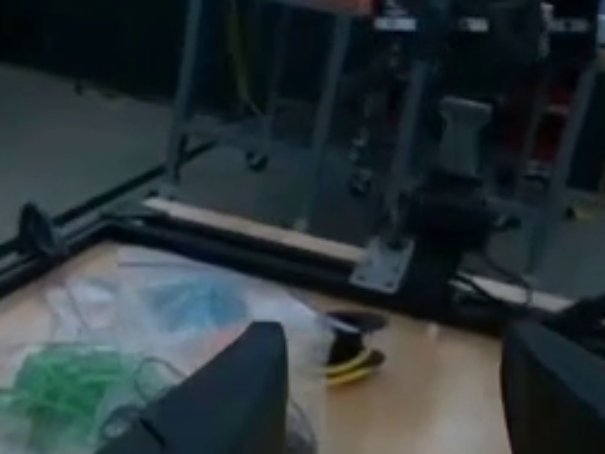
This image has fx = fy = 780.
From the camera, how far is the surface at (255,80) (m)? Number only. 3.982
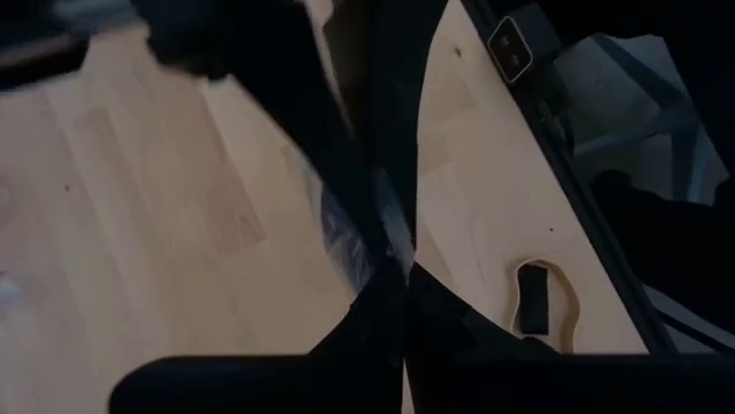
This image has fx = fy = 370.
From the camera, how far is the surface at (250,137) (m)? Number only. 0.326
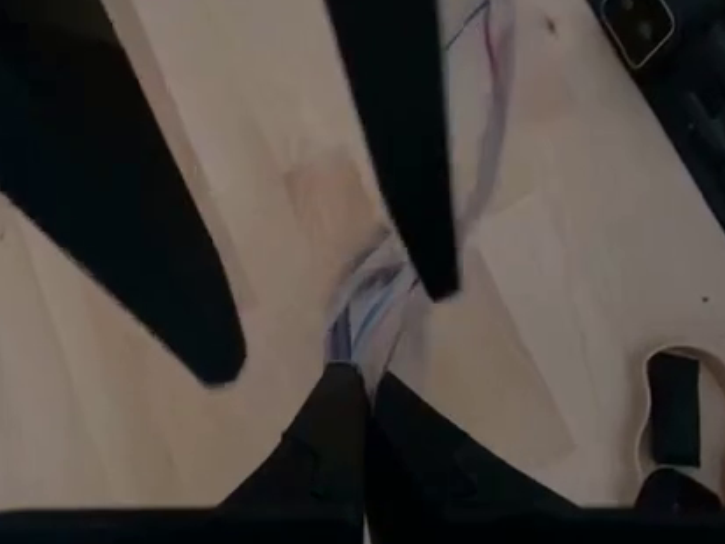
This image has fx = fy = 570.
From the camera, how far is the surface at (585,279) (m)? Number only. 0.320
